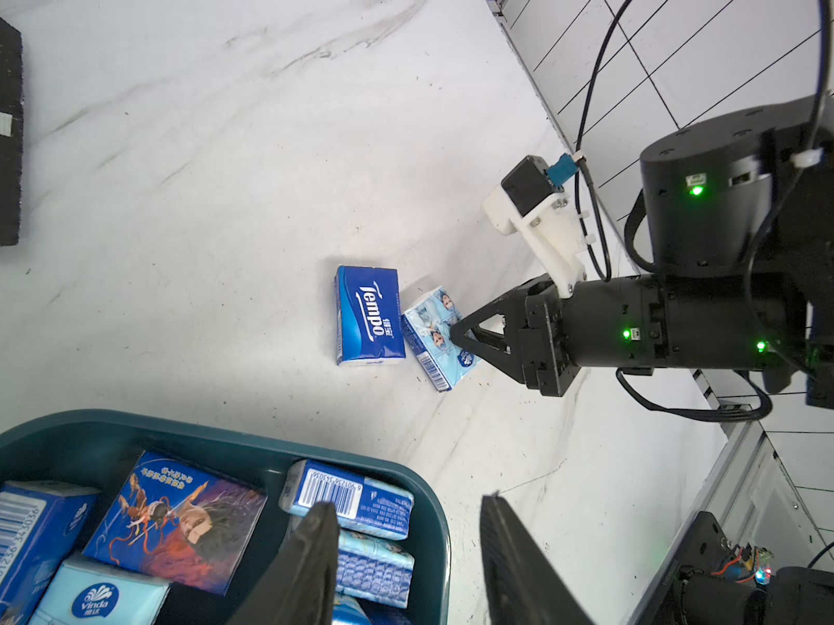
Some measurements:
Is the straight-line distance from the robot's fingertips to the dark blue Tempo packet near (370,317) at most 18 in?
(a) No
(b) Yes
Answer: (b)
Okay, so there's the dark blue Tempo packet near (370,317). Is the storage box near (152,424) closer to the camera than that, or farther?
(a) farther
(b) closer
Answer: (b)
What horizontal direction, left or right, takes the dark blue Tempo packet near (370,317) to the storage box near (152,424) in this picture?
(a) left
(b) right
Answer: (a)
